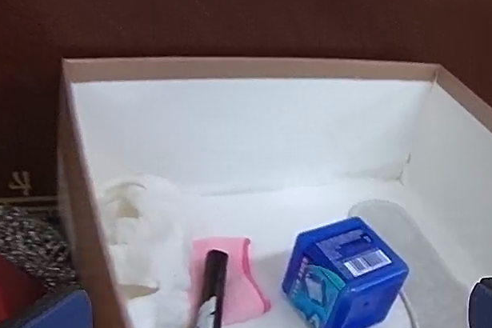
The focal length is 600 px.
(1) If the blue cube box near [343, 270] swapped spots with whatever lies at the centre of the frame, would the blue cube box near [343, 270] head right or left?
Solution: left
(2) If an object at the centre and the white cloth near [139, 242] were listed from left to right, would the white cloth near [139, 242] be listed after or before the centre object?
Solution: before
